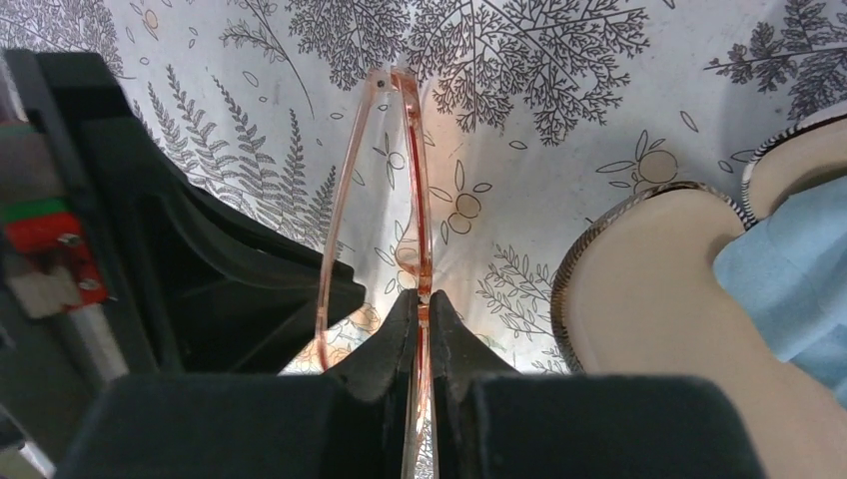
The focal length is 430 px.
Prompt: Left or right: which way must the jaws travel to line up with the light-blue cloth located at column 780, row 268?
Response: right

